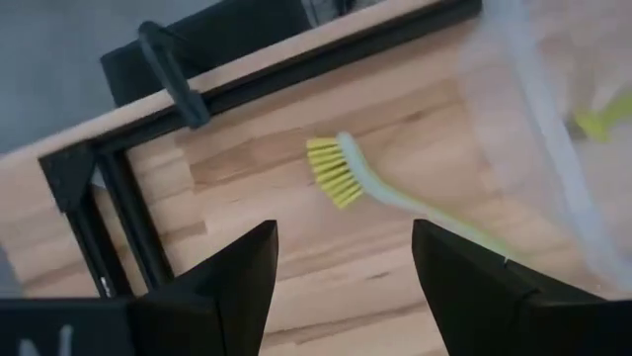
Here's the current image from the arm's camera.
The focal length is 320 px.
- Depth reading at the surface at (479, 44)? Report lengths in millimeters.
= 276
- Depth reading at the surface at (220, 244)? Report lengths in millimeters.
= 326
- Depth reading at the surface at (505, 340)? Report lengths in millimeters.
= 62
